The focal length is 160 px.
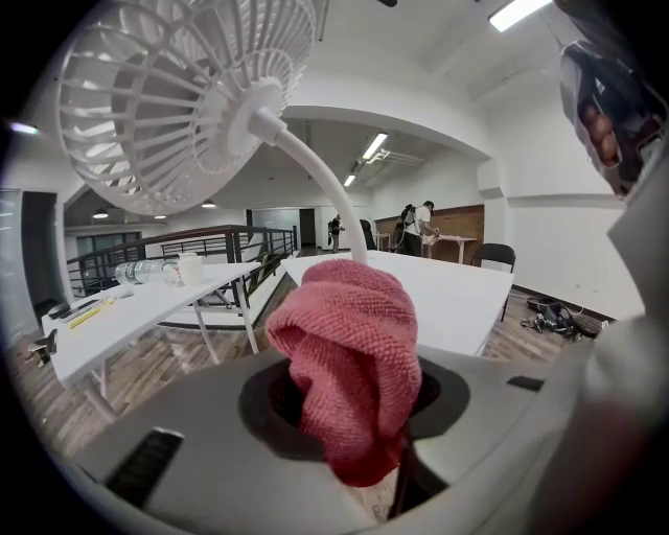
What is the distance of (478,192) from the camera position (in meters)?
2.24

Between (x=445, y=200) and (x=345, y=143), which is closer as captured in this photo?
(x=445, y=200)

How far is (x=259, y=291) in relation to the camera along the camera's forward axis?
2.01m

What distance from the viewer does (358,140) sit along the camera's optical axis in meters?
3.56

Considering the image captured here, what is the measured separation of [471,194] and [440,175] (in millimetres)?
1009

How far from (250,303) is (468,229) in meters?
3.77

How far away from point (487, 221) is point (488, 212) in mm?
141

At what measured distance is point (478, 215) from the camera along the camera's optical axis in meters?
2.33

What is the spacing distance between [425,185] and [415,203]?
0.59 meters

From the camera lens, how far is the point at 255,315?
4.599ft

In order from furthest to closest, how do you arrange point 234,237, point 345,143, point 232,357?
point 345,143 → point 234,237 → point 232,357

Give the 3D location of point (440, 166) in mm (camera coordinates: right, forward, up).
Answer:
(2122, 2996, 2160)

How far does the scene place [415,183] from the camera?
12.910ft

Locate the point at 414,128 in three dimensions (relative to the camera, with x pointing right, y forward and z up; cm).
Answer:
(75.7, 140.1, 151.9)

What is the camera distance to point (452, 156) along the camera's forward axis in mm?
2622

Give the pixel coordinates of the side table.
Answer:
[157,304]

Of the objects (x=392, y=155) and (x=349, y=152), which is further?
(x=349, y=152)

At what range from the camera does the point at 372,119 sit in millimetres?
1323
